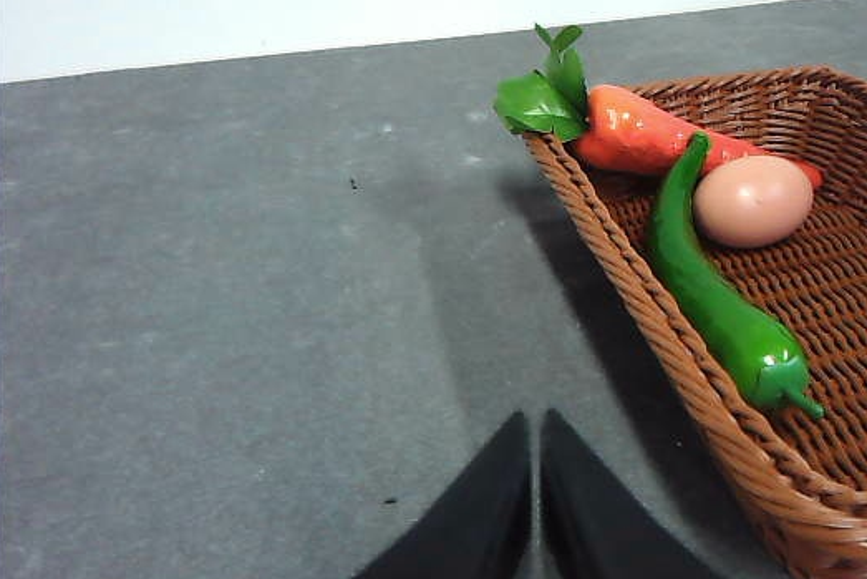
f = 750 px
**Question:** To get the pinkish-tan egg at <750, 203> out of the picture by the longest sideways route, do I slide it right or left? Answer in JSON.
**Answer:** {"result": "left"}

**Question:** If a loop walks image rows from top to bottom, which of the green pepper at <761, 355> or the pinkish-tan egg at <750, 203> does it hit first? Answer in JSON.
**Answer:** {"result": "the pinkish-tan egg"}

